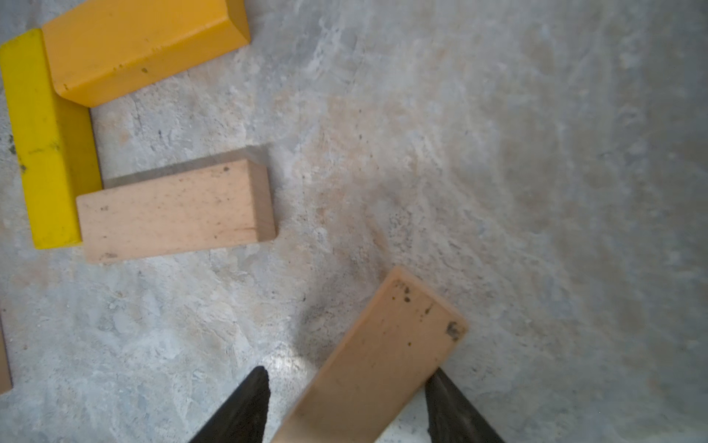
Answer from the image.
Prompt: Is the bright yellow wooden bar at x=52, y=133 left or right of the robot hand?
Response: Left

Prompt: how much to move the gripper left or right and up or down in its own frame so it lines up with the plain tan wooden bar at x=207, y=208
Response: 5.5 cm left / 5.2 cm up

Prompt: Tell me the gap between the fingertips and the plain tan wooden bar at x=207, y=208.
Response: Around 8.1 cm

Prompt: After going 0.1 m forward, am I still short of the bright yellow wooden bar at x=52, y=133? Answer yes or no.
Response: No

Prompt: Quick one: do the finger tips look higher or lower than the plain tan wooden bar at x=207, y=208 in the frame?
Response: Lower

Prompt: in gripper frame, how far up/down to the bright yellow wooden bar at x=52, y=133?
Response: 7.6 cm up

